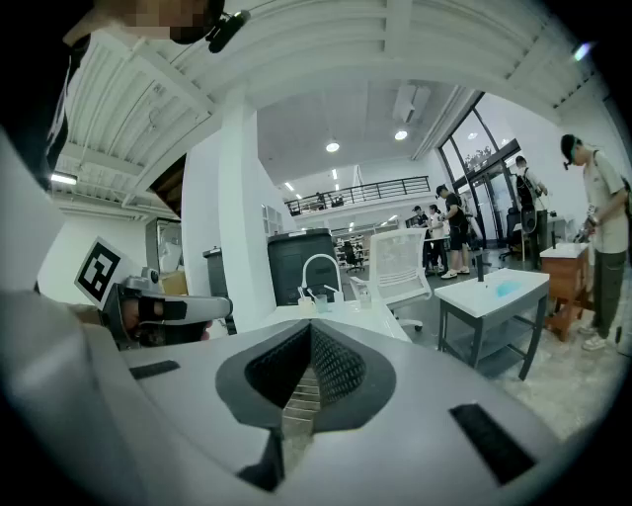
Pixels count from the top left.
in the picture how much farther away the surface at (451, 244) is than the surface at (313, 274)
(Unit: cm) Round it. 99
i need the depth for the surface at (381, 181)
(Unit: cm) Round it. 568
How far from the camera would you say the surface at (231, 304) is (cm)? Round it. 17
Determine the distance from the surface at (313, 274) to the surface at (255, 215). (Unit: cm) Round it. 60
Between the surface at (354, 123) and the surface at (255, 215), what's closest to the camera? surface at (255, 215)
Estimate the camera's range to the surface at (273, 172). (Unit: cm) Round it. 590
